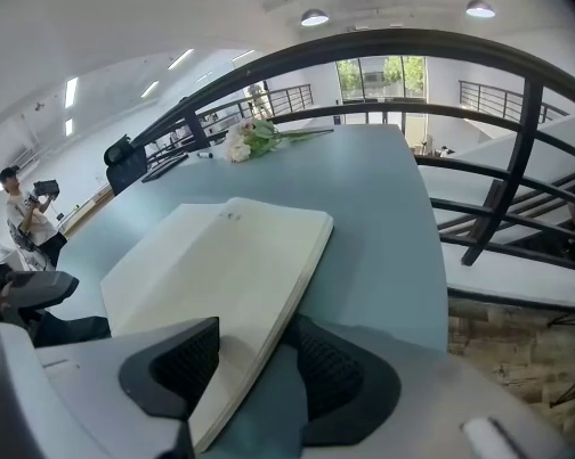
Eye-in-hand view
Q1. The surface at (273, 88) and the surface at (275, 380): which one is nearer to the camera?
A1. The surface at (275, 380)

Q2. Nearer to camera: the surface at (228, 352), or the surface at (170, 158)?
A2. The surface at (228, 352)

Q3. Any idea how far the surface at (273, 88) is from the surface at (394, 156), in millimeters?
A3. 5296 millimeters

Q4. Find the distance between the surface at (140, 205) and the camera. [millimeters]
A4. 377 millimeters

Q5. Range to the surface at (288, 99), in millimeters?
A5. 4261 millimeters

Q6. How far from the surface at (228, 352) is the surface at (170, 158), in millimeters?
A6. 1016 millimeters

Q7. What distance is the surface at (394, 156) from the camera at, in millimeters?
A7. 260 millimeters

